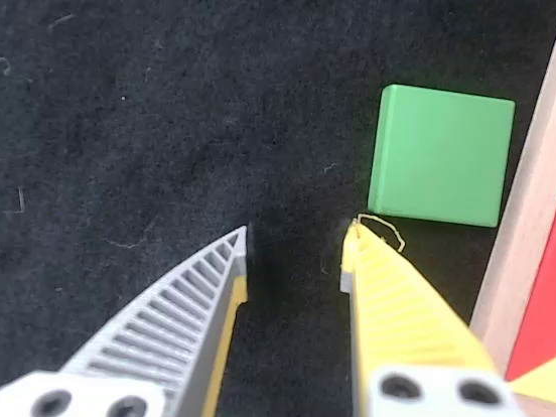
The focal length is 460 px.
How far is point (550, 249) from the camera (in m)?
0.127
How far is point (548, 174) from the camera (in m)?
0.126
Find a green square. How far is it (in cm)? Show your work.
Position in the image: (441, 153)
Edges: (376, 147), (506, 165)
Apparent span = √((506 − 376)² + (165 − 147)²) = 131 px
Real span ≈ 3.5 cm
Depth = focal length × real span ÷ apparent span = 460 × 3.5 ÷ 131 = 12.3 cm
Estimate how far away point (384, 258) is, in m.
0.111
